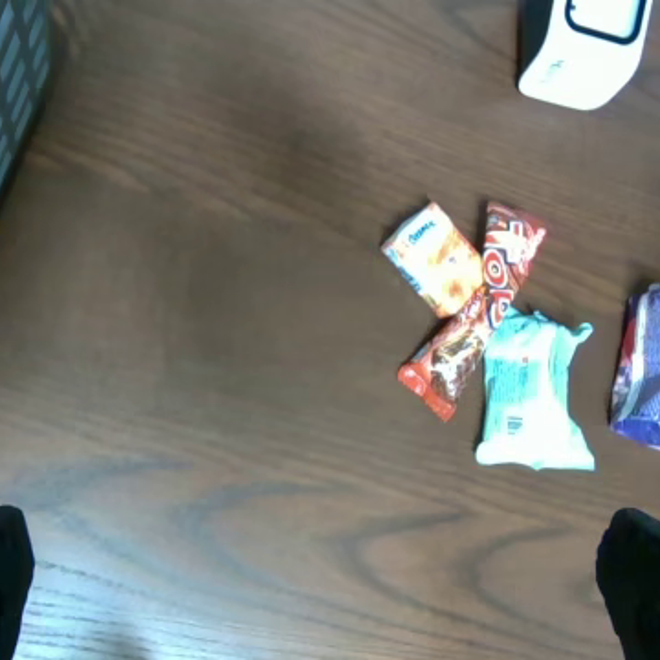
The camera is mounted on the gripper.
the teal packet near column 532, row 437 distance from fingertips (millimetres): 375
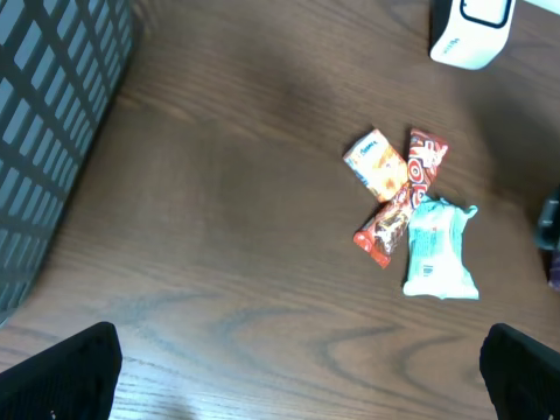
the packet near column 439, row 278 distance from fingertips (millimetres): 375
